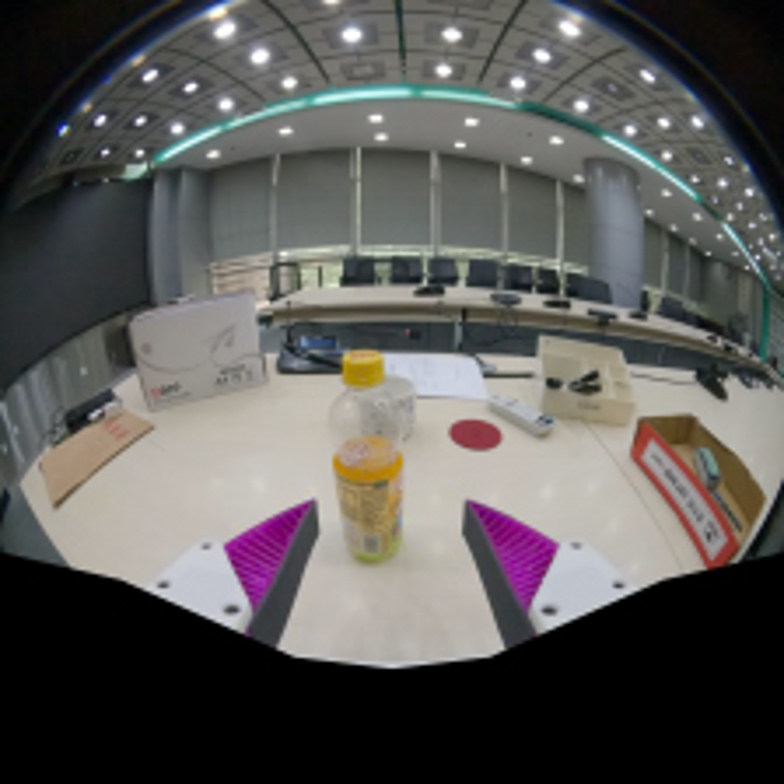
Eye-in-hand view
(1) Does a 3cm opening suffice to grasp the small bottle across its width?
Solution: no
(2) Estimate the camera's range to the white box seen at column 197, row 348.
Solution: 56.5cm
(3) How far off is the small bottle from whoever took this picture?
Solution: 21.7cm
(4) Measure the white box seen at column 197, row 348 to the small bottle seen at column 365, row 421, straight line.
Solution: 54.7cm
